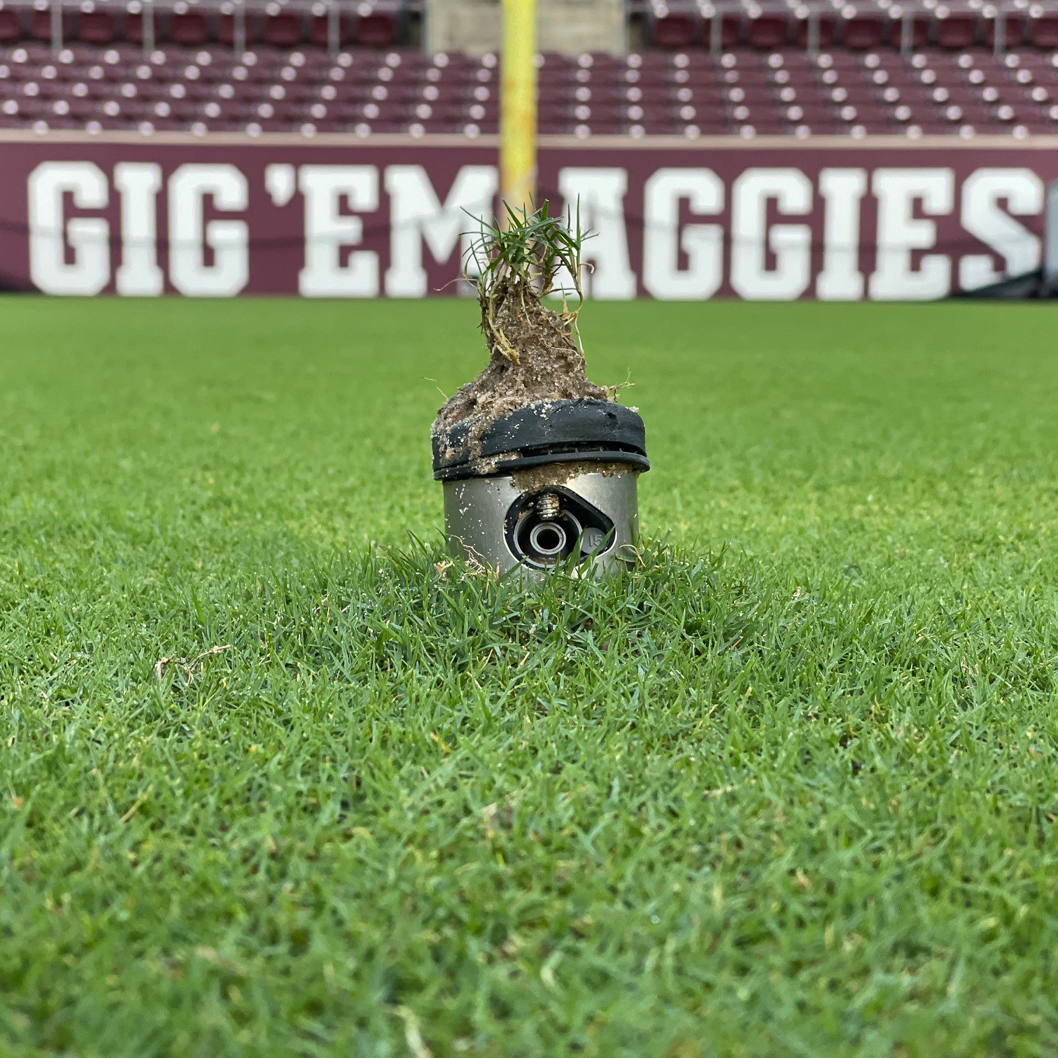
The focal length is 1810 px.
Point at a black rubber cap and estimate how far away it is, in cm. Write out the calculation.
Pixel: (545, 439)
Endpoints: (435, 454), (642, 427)
Span in pixels = √((642 - 435)² + (454 - 427)²) = 209 px
Physical span ≈ 4.8 cm
Distance from the camera = focal length × physical span / span in pixels = 1810 × 4.8 / 209 = 41.6 cm
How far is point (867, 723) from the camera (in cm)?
39.1
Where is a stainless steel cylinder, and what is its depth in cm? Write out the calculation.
Pixel: (544, 487)
Endpoints: (444, 495), (648, 468)
Span in pixels = √((648 - 444)² + (495 - 468)²) = 206 px
Physical span ≈ 4.8 cm
Distance from the camera = focal length × physical span / span in pixels = 1810 × 4.8 / 206 = 42.2 cm
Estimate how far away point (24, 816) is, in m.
0.35
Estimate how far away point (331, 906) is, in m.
0.33
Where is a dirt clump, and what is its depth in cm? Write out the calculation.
Pixel: (520, 362)
Endpoints: (464, 444), (564, 307)
Span in pixels = √((564 - 464)² + (444 - 307)²) = 170 px
Physical span ≈ 4.1 cm
Distance from the camera = focal length × physical span / span in pixels = 1810 × 4.1 / 170 = 43.7 cm
